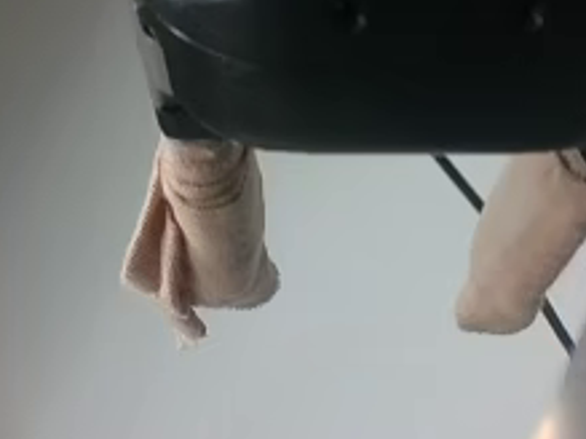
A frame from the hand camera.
* **sensor-to-spot at (108,244) distance:** 1.44 meters
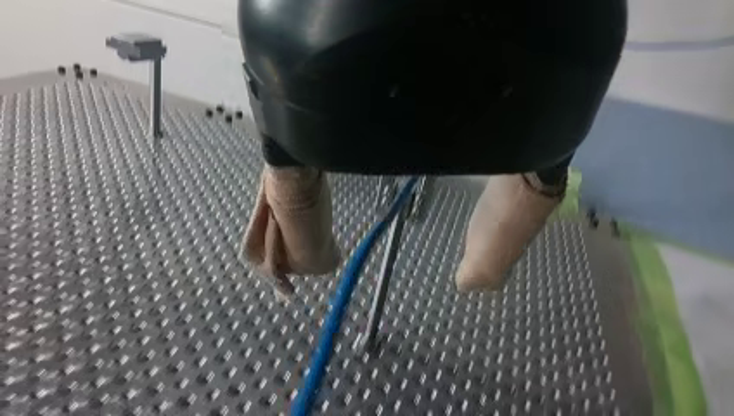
* **sensor-to-spot at (579,377) distance:** 0.40 meters
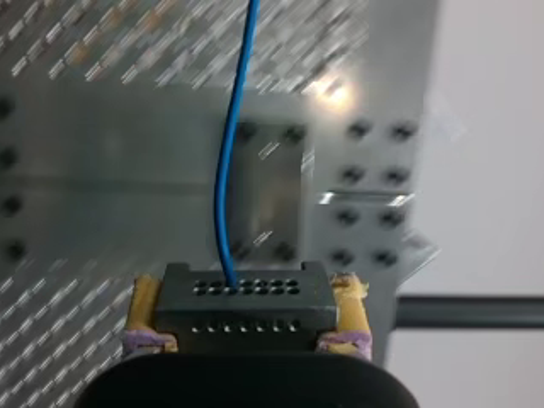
* **sensor-to-spot at (14,19) distance:** 0.29 meters
